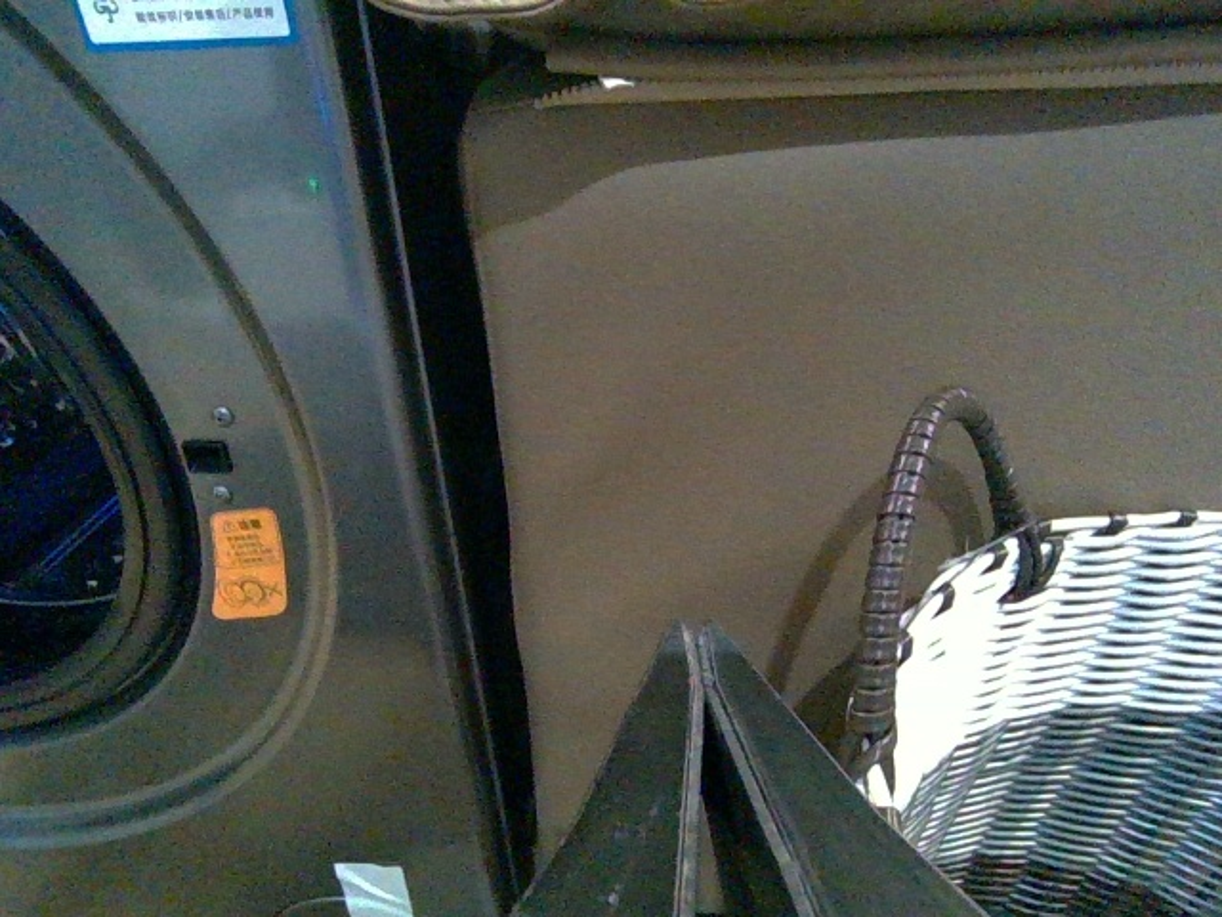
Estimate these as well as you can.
Which is it in the photo: is the dark handle to the left or to the right of the orange sticker?
[a] right
[b] left
a
Considering only horizontal position, should the grey-and-white woven basket @ (1083, 755) be moved right or left to be centred in the frame?
[a] right
[b] left
b
Look at the dark handle. Is the grey-and-white woven basket @ (1083, 755) closer to the camera than that, or farther?
[a] farther
[b] closer
b
